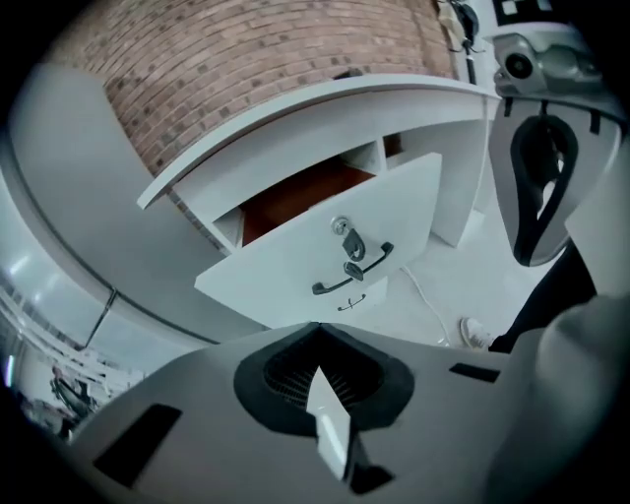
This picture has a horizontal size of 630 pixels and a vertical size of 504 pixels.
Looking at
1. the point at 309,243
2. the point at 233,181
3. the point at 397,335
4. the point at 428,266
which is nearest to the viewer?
the point at 309,243

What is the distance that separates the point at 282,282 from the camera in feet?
0.494

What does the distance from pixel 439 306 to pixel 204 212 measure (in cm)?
85.4

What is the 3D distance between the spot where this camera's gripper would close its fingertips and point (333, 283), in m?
0.076

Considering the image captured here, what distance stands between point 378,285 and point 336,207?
48.2 cm

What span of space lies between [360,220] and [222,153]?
183 mm

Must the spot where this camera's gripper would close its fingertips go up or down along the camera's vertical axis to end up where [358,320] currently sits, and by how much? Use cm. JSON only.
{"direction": "down", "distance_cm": 26.7}

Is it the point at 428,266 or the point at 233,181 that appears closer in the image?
the point at 233,181

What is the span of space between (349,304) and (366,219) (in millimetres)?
447

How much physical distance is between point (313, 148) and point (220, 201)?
15.1cm

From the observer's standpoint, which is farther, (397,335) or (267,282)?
(397,335)

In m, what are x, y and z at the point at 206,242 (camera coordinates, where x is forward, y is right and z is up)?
(0.626, -0.536, 0.037)

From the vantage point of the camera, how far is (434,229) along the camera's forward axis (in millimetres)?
763

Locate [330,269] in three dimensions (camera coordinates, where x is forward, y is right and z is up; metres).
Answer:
(0.165, 0.015, -0.021)

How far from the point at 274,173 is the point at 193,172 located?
108 mm

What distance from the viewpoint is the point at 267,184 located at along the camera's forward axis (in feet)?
0.645

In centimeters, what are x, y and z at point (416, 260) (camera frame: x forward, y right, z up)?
(72.0, 54.4, -5.5)

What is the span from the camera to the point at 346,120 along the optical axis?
16.7 centimetres

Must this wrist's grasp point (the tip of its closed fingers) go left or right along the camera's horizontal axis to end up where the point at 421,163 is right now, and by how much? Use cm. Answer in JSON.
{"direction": "right", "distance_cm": 10.0}

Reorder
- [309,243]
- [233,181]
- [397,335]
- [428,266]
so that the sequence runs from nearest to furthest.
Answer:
[309,243], [233,181], [397,335], [428,266]

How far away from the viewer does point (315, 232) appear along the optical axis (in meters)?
0.129

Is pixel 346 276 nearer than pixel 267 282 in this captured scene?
No

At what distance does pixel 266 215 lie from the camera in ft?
1.289

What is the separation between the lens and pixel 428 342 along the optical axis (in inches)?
18.38

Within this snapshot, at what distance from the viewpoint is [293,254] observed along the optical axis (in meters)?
0.135

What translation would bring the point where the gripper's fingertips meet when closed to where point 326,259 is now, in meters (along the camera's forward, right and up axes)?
(0.043, 0.002, 0.044)

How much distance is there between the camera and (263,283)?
0.142 m
